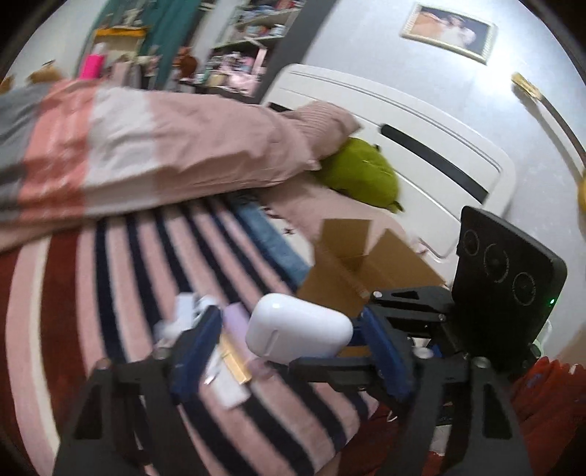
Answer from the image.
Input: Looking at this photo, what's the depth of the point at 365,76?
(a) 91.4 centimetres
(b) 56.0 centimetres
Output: (a) 91.4 centimetres
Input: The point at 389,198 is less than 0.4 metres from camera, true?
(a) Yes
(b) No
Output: (b) No
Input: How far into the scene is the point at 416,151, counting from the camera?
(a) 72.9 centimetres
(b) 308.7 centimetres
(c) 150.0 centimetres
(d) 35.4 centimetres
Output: (a) 72.9 centimetres
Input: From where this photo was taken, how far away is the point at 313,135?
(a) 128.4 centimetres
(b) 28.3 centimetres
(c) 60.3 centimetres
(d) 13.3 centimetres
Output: (c) 60.3 centimetres
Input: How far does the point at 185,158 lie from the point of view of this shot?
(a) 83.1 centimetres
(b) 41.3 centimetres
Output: (b) 41.3 centimetres
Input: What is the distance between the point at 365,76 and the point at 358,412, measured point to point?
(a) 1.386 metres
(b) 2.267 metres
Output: (a) 1.386 metres
